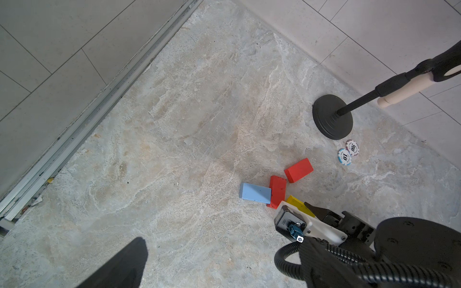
In the tool frame, what's the up-or-down component of the offset to the aluminium rail at [100, 104] from the tool axis?
2.4 cm up
How far apart sideways are the gripper tips and the aluminium rail at [100, 104], and in what direction?
23.5 cm to the left
how far the microphone stand at [331, 117] from gripper fingers
41.7 cm
Still short of the blue block at [254, 192] after the jaws advance 41 cm straight ahead?
no
What's the remaining forward stroke to the aluminium rail at [100, 104]?
24.8 cm
How far across, left or right, is the blue block at [254, 192] from the jaws?
5.7 cm to the right
